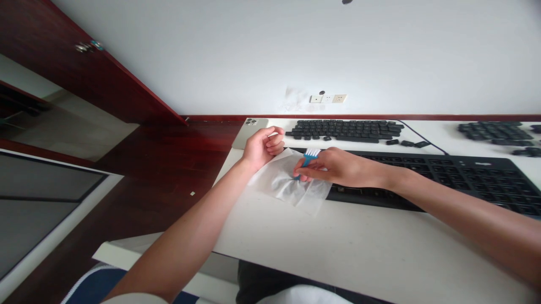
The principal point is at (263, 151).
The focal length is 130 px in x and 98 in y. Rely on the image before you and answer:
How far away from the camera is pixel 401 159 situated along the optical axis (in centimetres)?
27.3

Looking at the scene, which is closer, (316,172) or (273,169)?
(316,172)

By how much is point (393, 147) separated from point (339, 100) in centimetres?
98.4

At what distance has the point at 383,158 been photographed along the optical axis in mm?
282

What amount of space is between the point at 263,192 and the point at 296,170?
10.1cm

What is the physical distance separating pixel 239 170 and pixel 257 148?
72 mm

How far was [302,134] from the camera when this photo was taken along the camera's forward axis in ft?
1.195

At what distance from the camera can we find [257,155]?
10.92 inches

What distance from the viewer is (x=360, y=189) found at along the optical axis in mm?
255

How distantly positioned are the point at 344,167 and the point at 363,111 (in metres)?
1.286

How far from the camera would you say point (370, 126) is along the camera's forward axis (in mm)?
348

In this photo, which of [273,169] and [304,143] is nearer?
[273,169]

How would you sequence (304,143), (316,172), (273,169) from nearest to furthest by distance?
(316,172), (273,169), (304,143)

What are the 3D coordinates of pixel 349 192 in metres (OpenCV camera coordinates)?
(0.168, 0.107, 0.256)

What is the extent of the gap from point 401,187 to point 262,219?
0.757 feet

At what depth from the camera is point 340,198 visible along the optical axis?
25.2 cm

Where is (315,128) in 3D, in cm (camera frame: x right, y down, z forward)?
(14.6, -8.5, 37.1)

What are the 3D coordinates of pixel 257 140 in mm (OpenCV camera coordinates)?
(-11, -29, 266)

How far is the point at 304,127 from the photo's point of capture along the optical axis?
0.380 metres

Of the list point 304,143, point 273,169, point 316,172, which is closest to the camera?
point 316,172

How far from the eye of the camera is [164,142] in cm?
162.6

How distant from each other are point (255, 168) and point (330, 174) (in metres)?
0.148
